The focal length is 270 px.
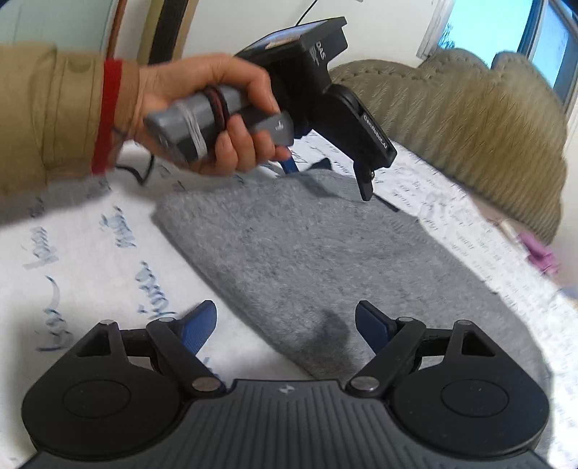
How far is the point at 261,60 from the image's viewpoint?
0.584ft

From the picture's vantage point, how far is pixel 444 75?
76.1 cm

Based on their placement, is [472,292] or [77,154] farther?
[472,292]

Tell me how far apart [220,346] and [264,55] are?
20.8 cm

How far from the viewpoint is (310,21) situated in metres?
0.69

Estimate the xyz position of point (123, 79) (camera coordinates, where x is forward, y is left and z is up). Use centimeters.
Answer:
(12.8, 10.7, 10.6)

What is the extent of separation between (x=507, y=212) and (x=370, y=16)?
50.31 inches

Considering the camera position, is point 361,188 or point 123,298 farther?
point 361,188

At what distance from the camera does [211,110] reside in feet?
0.53

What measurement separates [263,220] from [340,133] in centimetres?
10.6

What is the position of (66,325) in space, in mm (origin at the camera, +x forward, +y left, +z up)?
(106, 121, -47)

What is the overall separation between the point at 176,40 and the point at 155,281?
0.72 metres

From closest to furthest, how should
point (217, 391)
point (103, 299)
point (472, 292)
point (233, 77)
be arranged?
point (217, 391), point (103, 299), point (233, 77), point (472, 292)

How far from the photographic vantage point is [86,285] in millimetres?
129

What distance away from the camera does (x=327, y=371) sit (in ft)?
0.47

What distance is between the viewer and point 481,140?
36.10 inches

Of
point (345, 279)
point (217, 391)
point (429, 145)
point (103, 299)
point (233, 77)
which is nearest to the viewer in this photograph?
point (217, 391)

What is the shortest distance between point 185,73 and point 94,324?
0.17 meters

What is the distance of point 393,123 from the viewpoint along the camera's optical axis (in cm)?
90.2

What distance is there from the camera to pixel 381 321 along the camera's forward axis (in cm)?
10.0

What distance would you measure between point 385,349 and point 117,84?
200 mm

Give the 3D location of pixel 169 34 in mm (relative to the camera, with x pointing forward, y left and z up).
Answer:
(507, 310, 549)

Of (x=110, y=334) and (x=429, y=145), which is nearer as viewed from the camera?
(x=110, y=334)
